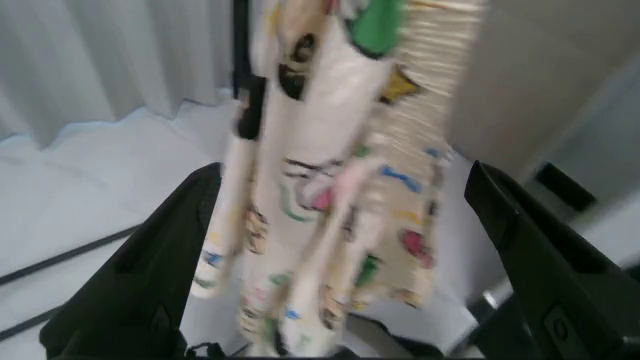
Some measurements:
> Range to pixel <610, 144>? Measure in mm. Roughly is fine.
1171 millimetres
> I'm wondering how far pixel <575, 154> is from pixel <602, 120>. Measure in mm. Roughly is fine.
156 millimetres
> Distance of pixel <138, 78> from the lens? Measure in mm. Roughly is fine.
1162 millimetres
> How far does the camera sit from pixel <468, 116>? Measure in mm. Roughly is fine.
1363 millimetres
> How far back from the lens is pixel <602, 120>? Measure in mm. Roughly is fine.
1160 millimetres
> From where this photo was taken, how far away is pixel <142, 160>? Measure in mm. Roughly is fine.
1121 millimetres
